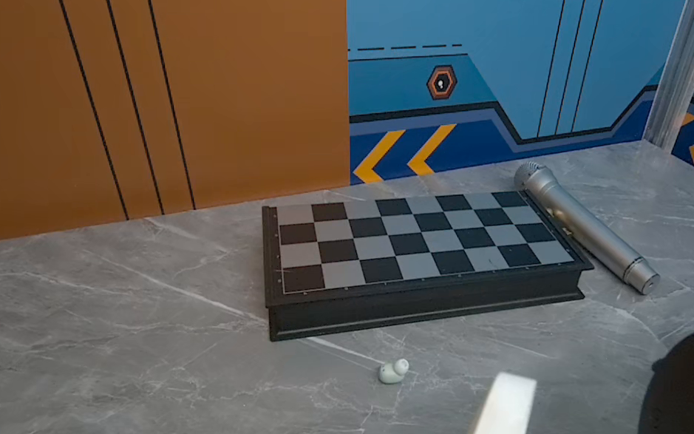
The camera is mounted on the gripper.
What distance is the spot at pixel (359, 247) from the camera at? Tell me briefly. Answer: 499mm, roughly.
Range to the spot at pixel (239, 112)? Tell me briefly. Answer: Maybe 633mm.
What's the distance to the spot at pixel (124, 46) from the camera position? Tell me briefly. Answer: It's about 568mm away.
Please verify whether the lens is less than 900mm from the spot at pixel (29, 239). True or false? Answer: True.
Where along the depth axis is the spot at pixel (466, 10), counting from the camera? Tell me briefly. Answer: It's roughly 665mm from the lens.
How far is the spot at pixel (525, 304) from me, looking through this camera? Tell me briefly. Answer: Roughly 473mm.
